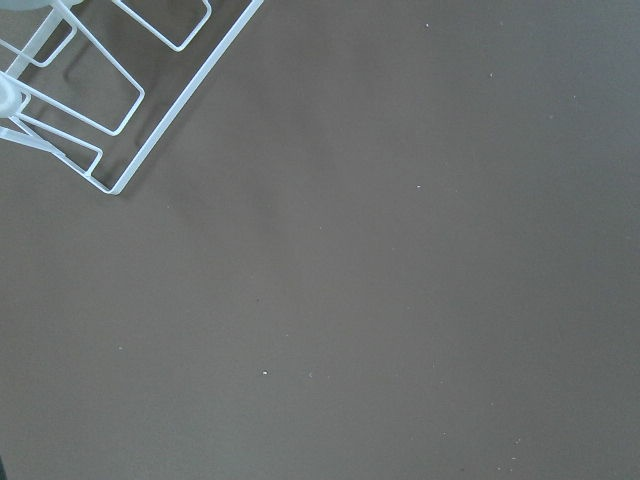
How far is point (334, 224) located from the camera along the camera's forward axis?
385mm

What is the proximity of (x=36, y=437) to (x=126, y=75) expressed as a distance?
1.025 feet

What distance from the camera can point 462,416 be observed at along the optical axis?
1.265 ft

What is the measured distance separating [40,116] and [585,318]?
484 mm

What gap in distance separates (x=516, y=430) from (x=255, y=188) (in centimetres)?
29.5

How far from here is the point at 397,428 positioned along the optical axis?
1.270ft

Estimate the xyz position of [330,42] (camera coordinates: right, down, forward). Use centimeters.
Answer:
(0.8, -16.5, 38.3)

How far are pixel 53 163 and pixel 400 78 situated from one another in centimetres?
29.8

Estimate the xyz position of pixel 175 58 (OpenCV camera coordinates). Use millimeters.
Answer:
(-120, -153, 385)

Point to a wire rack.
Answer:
(110, 91)

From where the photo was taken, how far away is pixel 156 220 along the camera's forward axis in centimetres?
38.8

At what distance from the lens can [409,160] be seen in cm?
38.3

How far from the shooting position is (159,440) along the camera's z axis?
1.285 ft

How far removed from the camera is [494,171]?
0.382 metres

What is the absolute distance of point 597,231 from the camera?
38.0 centimetres
